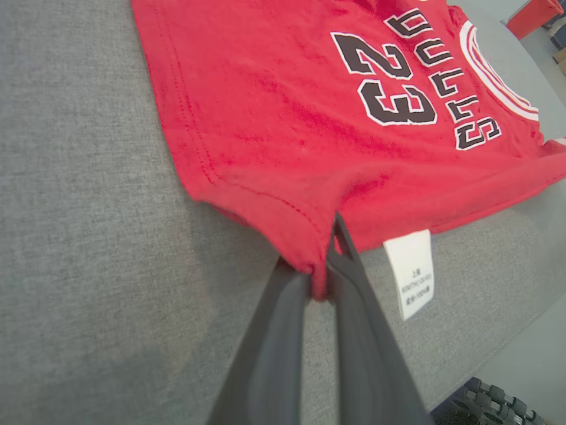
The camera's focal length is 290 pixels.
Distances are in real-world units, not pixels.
**I'm wondering how far the spot at pixel (60, 186) is from the spot at pixel (354, 334).**
About 133 millimeters

**Work out how far the spot at pixel (60, 186) is from the camera's viewpoint.**
About 128 millimeters

**What depth does the camera see the spot at pixel (102, 124) at?**
About 142 millimeters

